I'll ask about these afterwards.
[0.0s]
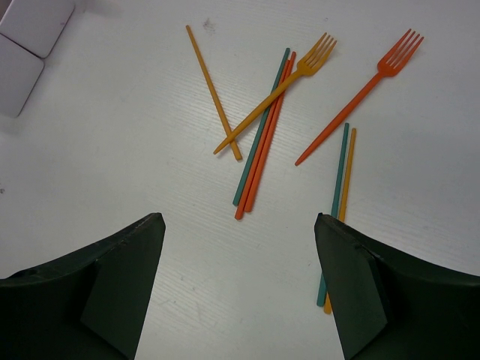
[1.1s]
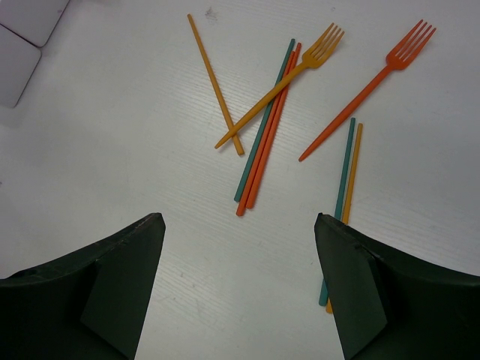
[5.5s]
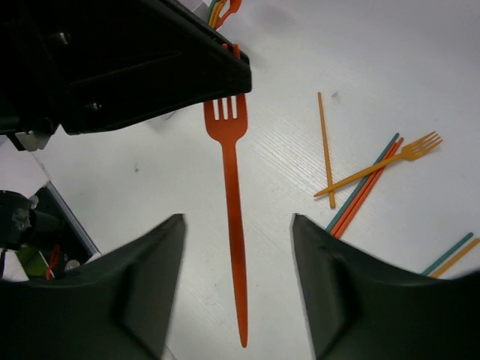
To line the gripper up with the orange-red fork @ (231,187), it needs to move 0.003 m to the left.
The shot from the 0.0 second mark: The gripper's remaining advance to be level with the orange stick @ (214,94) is 0.218 m.
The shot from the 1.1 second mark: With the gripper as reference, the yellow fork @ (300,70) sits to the right.
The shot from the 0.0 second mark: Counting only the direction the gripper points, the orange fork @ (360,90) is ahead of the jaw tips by 0.192 m.
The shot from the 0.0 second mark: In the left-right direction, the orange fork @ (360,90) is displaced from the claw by 0.128 m to the right.
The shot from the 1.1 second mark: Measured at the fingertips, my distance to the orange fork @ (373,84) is 0.226 m.
